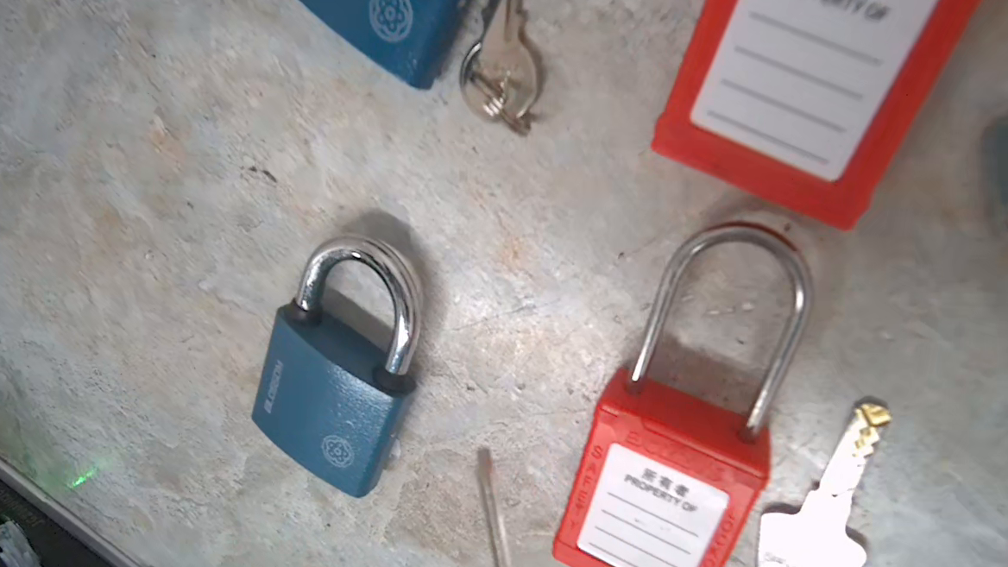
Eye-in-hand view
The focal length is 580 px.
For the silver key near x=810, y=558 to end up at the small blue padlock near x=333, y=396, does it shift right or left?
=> left
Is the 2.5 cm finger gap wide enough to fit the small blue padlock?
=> nope
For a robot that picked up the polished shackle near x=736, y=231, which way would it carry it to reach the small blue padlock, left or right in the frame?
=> left
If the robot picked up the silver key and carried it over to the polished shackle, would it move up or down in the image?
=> up
